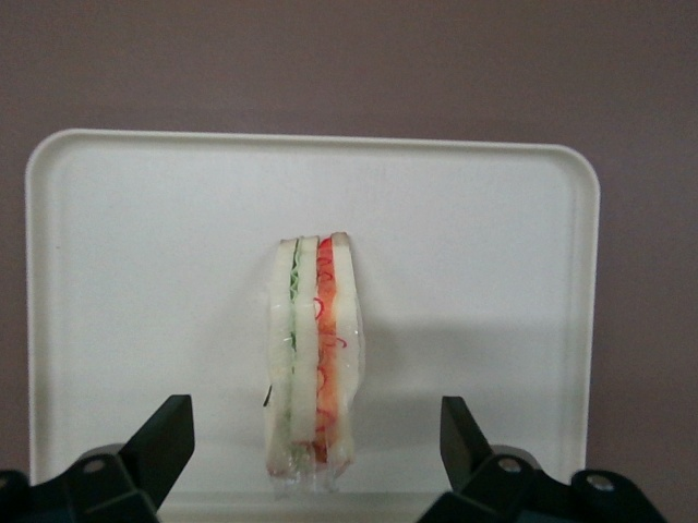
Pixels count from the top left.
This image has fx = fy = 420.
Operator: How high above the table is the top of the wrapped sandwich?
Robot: approximately 73 mm
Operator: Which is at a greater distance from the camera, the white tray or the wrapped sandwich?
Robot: the white tray
